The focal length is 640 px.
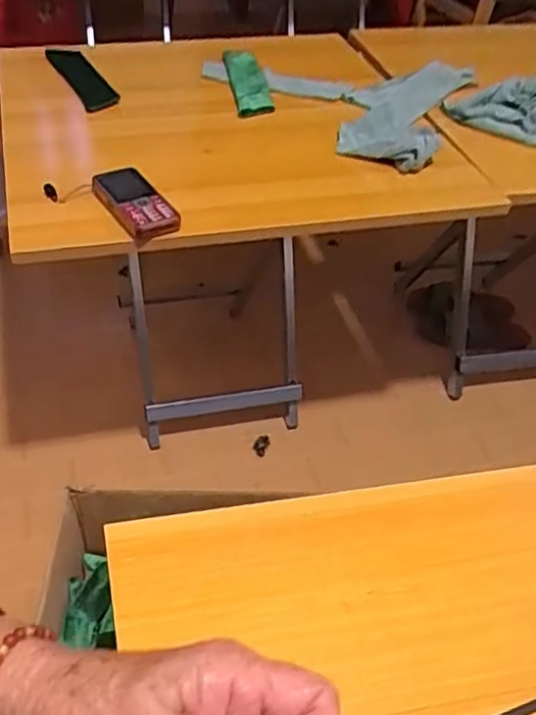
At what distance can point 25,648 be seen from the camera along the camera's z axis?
9.77 inches

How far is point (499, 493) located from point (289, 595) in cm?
19.0

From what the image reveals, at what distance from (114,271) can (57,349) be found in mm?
255

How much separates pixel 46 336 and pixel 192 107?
797 millimetres

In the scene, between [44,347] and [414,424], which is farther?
[44,347]

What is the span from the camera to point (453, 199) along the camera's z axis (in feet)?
3.081

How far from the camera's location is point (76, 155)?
3.103ft

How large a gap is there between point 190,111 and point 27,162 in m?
0.265

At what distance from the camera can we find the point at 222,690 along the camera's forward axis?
23.6 centimetres

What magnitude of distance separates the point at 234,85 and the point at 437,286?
0.707 meters

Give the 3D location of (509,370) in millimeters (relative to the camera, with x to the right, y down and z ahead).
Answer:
(501, 37, 1423)

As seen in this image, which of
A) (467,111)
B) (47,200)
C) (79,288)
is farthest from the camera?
(79,288)

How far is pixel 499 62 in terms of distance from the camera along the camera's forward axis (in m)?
1.330

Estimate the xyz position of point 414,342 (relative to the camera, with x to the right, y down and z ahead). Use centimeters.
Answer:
(34.1, -2.7, 159.4)

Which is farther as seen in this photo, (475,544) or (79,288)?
(79,288)

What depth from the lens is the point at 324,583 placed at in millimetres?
423

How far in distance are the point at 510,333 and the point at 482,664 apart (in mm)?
1237

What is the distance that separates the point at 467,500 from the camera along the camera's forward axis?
490 mm

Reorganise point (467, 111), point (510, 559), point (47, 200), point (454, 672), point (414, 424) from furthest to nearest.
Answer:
point (414, 424), point (467, 111), point (47, 200), point (510, 559), point (454, 672)

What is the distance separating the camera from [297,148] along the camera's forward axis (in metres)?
0.960

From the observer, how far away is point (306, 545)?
0.441 m

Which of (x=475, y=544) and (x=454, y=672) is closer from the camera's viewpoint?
(x=454, y=672)

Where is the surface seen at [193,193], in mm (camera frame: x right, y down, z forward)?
(-97, -202, 838)
